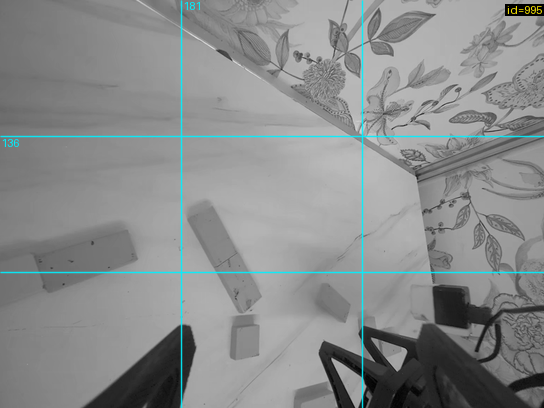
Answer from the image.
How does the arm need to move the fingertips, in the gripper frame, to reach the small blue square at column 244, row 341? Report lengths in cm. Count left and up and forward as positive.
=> (7.0, -16.0, 11.0)
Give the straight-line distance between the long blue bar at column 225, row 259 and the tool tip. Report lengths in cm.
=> 20.1
